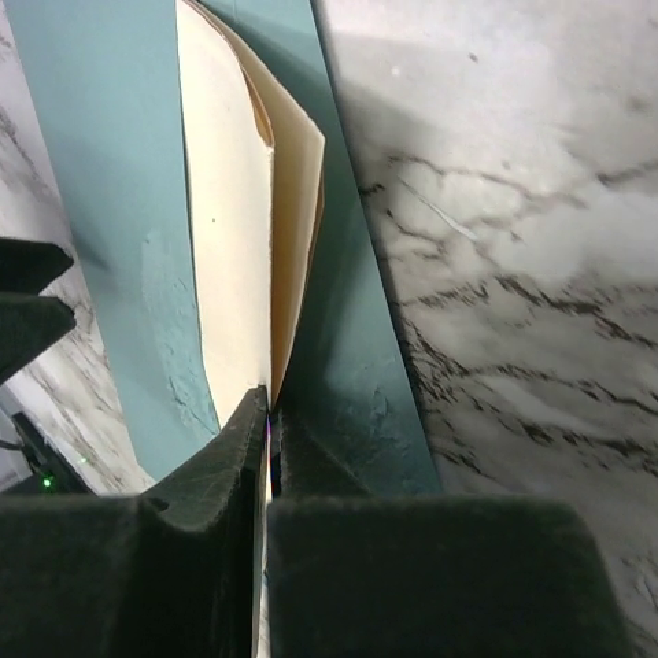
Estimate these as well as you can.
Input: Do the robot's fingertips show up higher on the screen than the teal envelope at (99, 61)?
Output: No.
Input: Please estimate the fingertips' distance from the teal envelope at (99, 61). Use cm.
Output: I'd put it at 10.7 centimetres.
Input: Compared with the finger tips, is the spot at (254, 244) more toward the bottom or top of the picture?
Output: The spot at (254, 244) is nearer the top of the picture than the finger tips.
